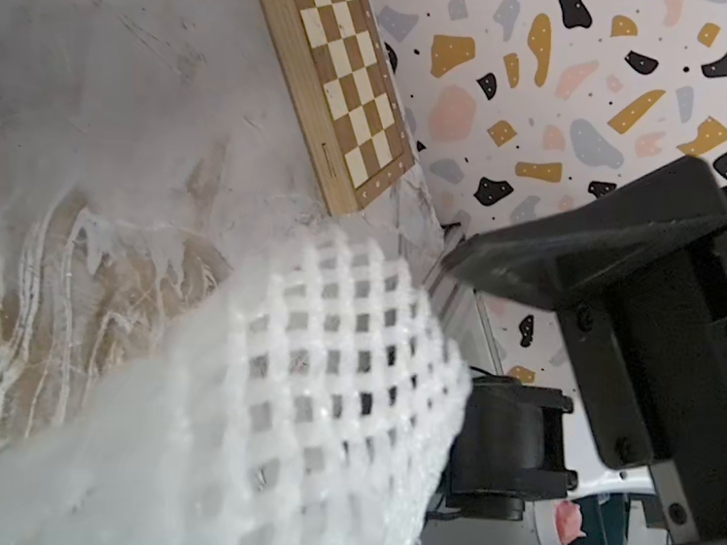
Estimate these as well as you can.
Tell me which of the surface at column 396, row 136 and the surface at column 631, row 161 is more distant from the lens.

Looks like the surface at column 631, row 161.

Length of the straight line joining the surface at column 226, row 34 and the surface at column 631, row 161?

I'd say 17.1 inches.

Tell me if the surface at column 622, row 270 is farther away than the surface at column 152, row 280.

No.

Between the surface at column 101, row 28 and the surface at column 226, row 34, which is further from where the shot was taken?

The farther one is the surface at column 226, row 34.

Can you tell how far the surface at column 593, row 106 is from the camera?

About 25.6 inches from the camera.

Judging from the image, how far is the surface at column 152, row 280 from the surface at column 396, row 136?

~10.9 inches

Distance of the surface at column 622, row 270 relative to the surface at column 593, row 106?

~19.9 inches

